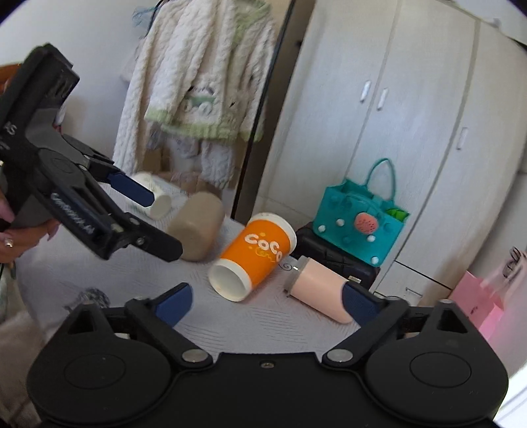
<question>If the teal bag seen at (354,219) were slid straight up to the top edge of the photo, would it still be in the right half?</question>
<answer>yes</answer>
<question>Within the frame, could more equal-width items be lined up side by side to the left of the teal bag seen at (354,219) than to its right?</question>
<answer>yes</answer>
